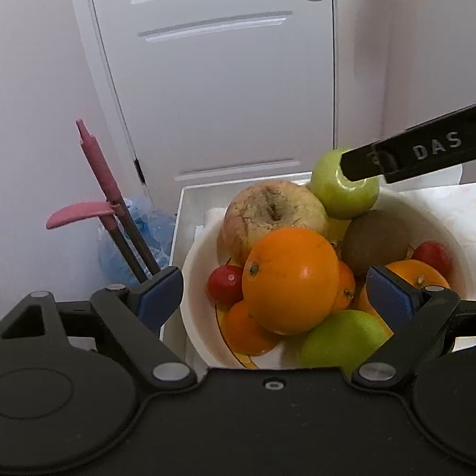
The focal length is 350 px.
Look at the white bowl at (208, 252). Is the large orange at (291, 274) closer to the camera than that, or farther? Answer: Closer.
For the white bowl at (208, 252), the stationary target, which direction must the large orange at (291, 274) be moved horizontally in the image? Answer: Left.
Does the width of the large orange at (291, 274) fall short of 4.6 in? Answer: Yes.
